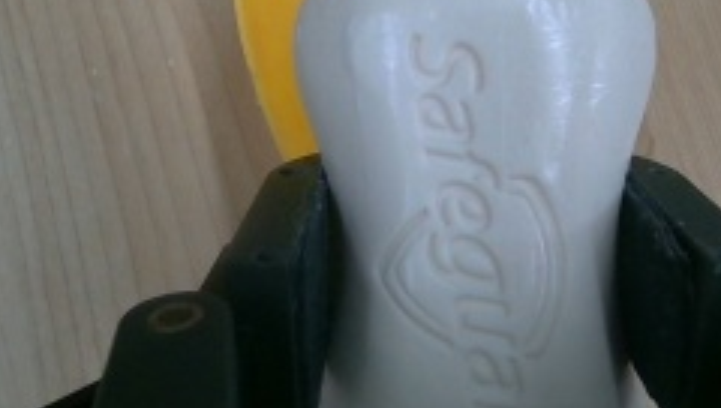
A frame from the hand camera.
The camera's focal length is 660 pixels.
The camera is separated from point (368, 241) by 3 inches.
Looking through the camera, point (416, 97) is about 3 inches away.
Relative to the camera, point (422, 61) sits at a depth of 3 inches.
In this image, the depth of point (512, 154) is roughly 3 inches.
